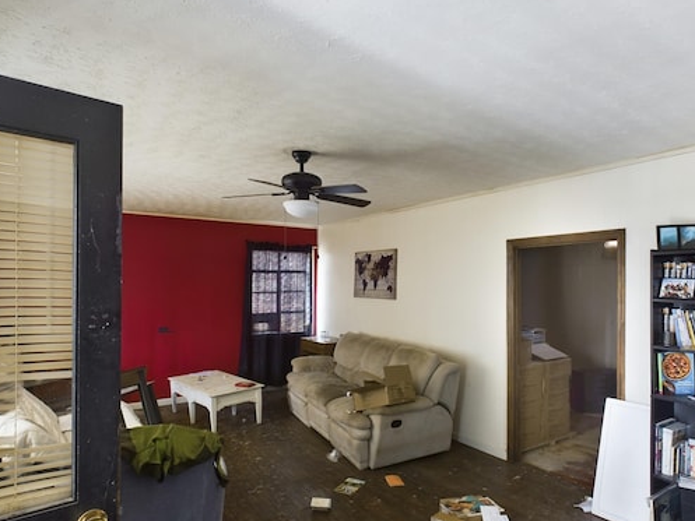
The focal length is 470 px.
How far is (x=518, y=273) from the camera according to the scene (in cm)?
396

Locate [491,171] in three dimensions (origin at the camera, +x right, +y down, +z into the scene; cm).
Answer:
(110, -68, 349)

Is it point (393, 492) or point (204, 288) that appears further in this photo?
point (204, 288)

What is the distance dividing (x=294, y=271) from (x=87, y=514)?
5842 millimetres

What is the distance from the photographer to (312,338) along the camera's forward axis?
253 inches

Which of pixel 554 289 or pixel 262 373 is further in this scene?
pixel 262 373

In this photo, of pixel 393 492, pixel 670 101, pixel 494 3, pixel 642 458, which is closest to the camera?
pixel 494 3

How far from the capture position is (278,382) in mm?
6636

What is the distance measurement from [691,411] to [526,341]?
1.59 meters

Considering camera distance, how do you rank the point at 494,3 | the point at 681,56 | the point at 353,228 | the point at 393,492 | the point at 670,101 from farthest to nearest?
1. the point at 353,228
2. the point at 393,492
3. the point at 670,101
4. the point at 681,56
5. the point at 494,3

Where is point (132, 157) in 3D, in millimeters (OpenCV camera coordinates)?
(-1491, -718, 3390)

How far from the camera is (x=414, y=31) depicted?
5.26 feet

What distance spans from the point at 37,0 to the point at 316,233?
567 centimetres

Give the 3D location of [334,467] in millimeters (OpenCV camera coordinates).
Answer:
(-100, 1741, 3893)

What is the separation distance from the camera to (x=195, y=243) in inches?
248

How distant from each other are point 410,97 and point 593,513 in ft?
9.65

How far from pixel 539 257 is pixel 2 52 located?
4820 millimetres

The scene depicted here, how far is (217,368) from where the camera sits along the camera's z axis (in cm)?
642

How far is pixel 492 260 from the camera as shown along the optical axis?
412 cm

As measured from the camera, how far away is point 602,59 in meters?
1.75

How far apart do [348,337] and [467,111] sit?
3814 millimetres

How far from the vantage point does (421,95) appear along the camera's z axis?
2.15 metres

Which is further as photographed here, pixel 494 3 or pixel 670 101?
pixel 670 101
